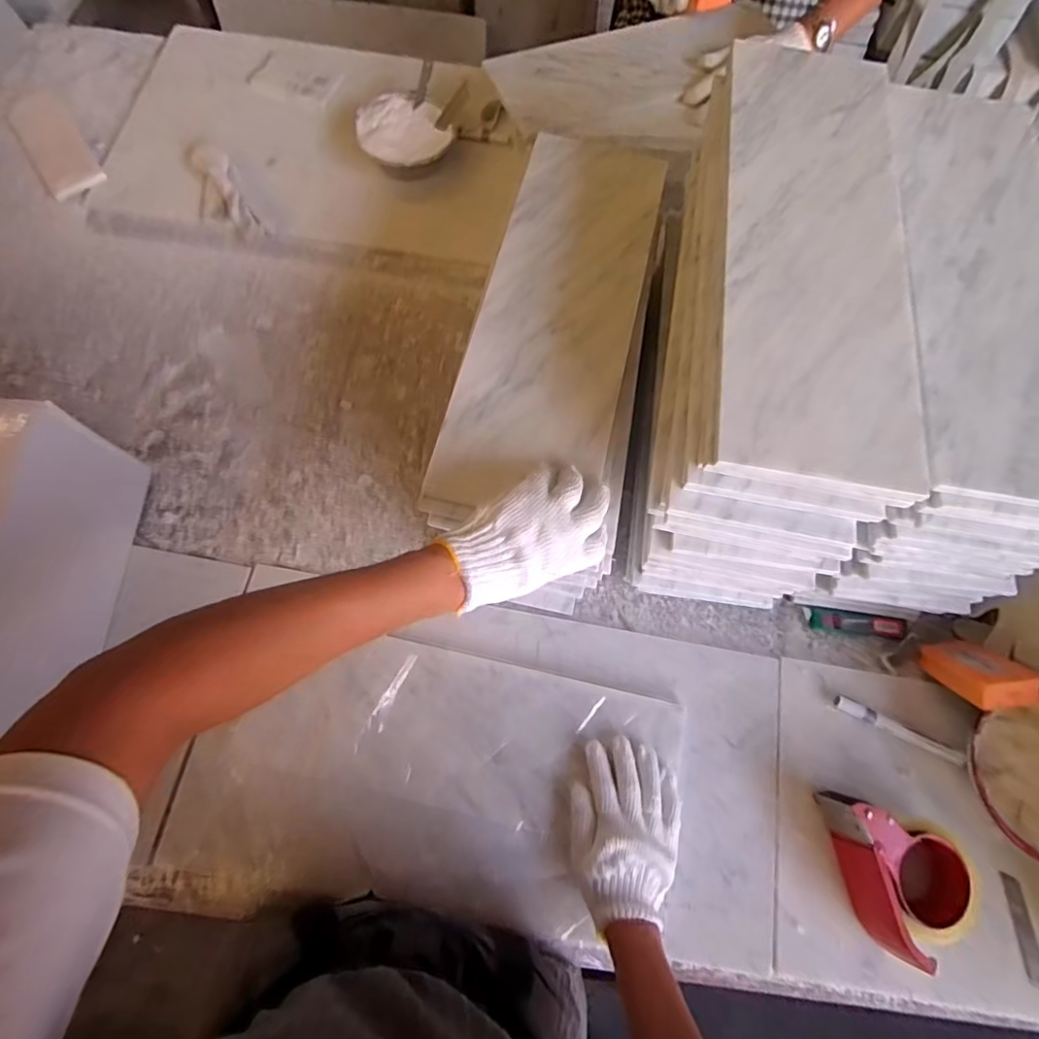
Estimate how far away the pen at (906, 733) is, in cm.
59.0
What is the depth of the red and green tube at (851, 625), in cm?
64.2
